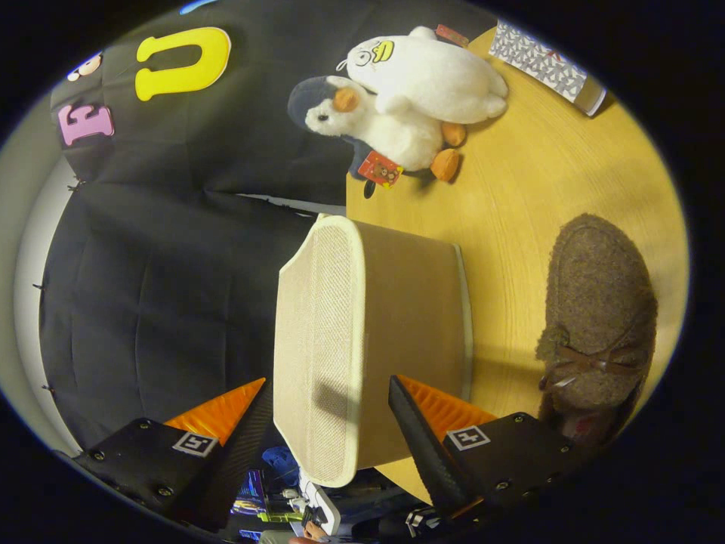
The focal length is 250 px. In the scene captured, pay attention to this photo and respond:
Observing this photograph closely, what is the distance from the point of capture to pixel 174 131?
509 millimetres

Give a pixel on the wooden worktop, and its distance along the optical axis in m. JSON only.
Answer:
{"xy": [518, 196], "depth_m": 0.212}

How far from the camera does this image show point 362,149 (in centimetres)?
29.0

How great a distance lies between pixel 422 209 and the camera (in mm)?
368

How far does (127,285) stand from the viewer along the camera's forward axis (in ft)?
2.100

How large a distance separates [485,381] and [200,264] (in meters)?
0.945

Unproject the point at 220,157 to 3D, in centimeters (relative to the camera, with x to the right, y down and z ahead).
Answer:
(-47.6, -47.0, 67.4)

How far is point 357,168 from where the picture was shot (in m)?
0.300

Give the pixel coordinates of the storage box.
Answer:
(367,340)

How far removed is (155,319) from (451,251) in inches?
38.77

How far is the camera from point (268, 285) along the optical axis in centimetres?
87.9

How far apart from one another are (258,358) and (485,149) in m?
0.950

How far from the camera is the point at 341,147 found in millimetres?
670

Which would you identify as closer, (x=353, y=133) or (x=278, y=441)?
(x=353, y=133)

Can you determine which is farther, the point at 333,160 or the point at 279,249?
the point at 279,249

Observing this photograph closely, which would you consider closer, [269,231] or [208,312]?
[208,312]

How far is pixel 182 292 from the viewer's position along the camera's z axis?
74.0 cm

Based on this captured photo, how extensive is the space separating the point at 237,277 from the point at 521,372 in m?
0.904

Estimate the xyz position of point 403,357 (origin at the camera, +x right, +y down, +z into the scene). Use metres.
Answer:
(0.034, 0.076, 0.184)
